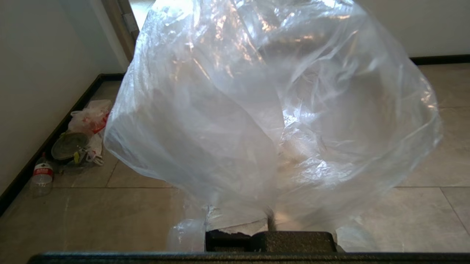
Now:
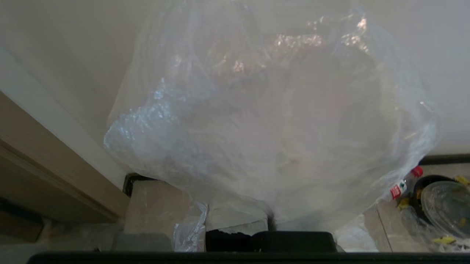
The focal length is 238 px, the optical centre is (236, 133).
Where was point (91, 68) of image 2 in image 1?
out of view
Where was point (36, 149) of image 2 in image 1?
out of view
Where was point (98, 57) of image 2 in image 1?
out of view
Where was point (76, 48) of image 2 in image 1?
out of view
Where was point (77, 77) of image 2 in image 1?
out of view
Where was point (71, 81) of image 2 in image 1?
out of view
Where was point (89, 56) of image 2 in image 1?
out of view
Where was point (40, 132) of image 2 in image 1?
out of view
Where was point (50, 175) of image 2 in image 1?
out of view
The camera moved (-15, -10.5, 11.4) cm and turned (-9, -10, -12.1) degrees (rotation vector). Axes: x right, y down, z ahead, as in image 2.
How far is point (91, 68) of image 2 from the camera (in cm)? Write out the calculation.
In image 1: out of view, so can't triangulate
Depth by eye ~ 47.0 cm
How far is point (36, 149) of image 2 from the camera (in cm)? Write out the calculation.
In image 1: out of view, so can't triangulate
Depth by eye ~ 47.5 cm
